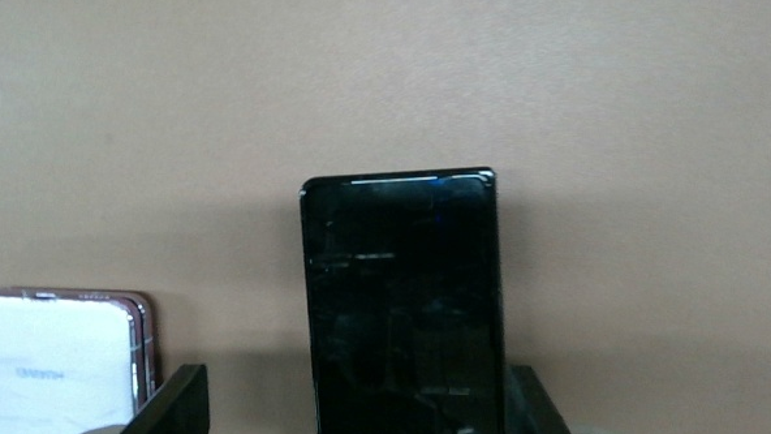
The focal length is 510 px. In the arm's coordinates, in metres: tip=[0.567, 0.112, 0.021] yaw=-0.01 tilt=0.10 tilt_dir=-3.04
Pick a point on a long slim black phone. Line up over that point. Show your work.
Long slim black phone: at (403, 323)
Going straight down, the gripper lands at: (364, 357)
Gap right in the picture: about 0.014 m
Gap up in the picture: about 0.012 m
Picture right, in the arm's axes = (cos(yaw), sin(yaw)) = (cos(-0.01), sin(-0.01)) = (1.000, -0.010)
Picture up, in the arm's axes = (-sin(yaw), cos(yaw)) = (0.010, 1.000)
Move = gap right * picture right + gap up * picture up = 0.014 * (1.000, -0.010) + 0.012 * (0.010, 1.000) = (0.014, 0.012) m
Target = tip + move = (0.567, 0.112) + (0.014, 0.012) = (0.581, 0.124) m
Distance to move = sqrt(0.014^2 + 0.012^2) = 0.018 m
Lined up before moving (within 0.02 m)? 0.018 < 0.02, so yes
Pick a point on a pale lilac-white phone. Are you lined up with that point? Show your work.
Pale lilac-white phone: at (50, 369)
Going straight down, the gripper lands at: (364, 357)
Gap right in the picture: about -0.123 m
Gap up in the picture: about -0.009 m
Picture right, in the arm's axes = (cos(yaw), sin(yaw)) = (cos(-0.01), sin(-0.01)) = (1.000, -0.010)
Picture up, in the arm's axes = (-sin(yaw), cos(yaw)) = (0.010, 1.000)
Move = gap right * picture right + gap up * picture up = -0.123 * (1.000, -0.010) + (-0.009) * (0.010, 1.000) = (-0.123, -0.008) m
Target = tip + move = (0.567, 0.112) + (-0.123, -0.008) = (0.444, 0.104) m
Distance to move = sqrt((-0.123)^2 + (-0.008)^2) = 0.123 m
Lined up (within 0.02 m)? 0.123 >= 0.02, so no
